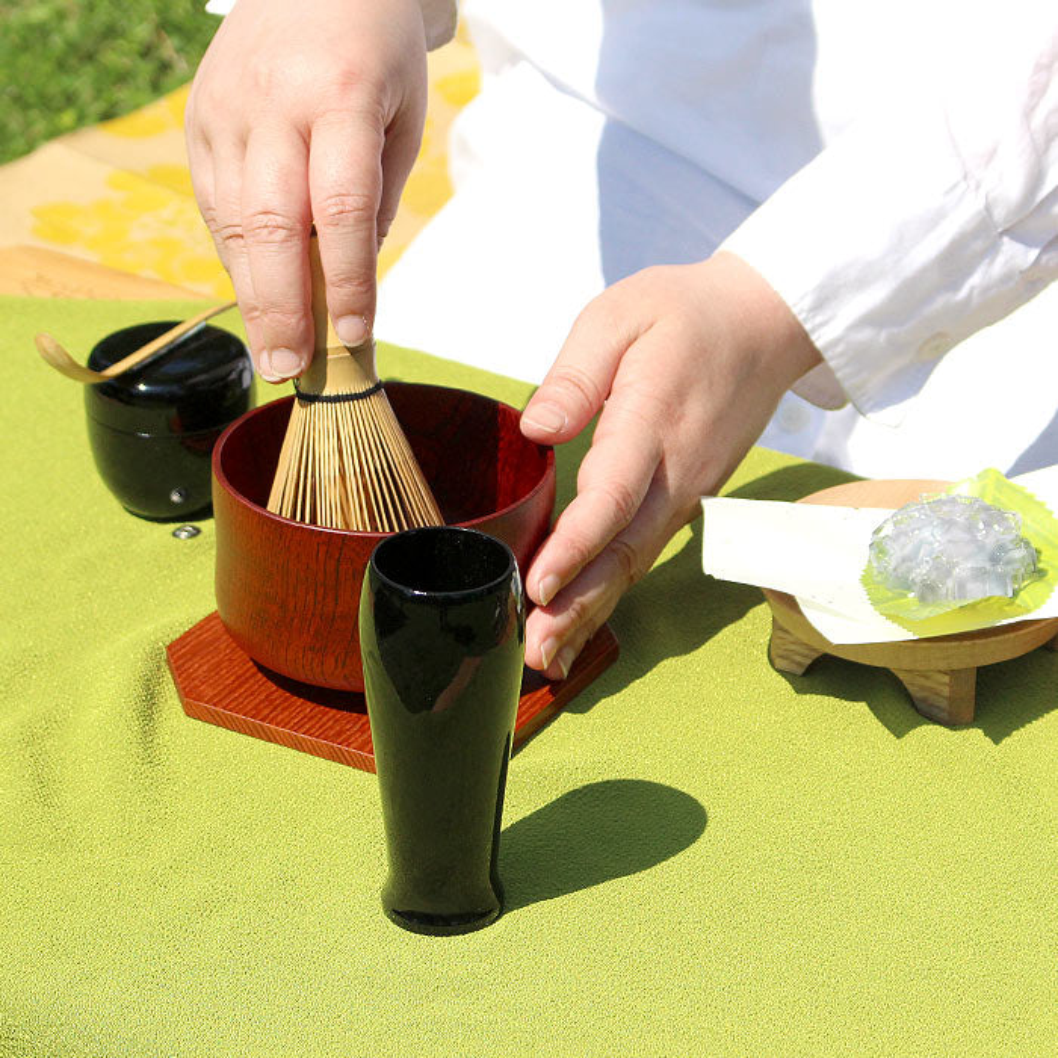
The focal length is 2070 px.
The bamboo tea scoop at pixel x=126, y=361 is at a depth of 27.4 in.
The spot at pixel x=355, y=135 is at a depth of 23.7 in.
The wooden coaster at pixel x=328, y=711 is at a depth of 24.0 in.
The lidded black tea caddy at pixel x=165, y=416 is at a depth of 27.6 in.
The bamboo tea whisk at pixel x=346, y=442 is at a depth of 23.7 in.
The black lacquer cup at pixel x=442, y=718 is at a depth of 19.5 in.
